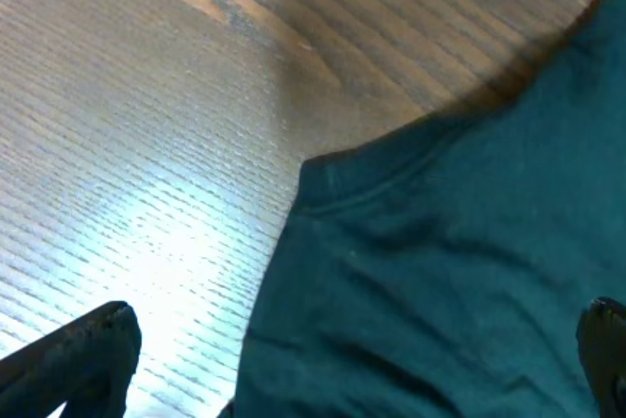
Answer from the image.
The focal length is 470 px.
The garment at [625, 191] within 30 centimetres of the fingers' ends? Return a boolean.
True
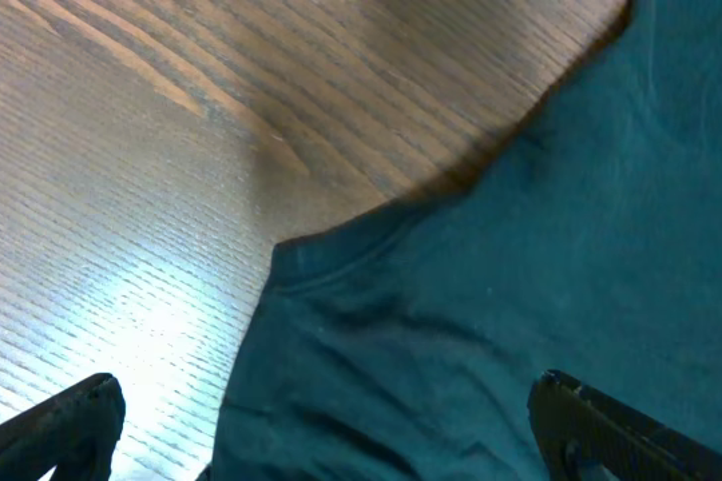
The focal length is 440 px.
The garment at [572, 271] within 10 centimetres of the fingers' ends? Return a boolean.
False
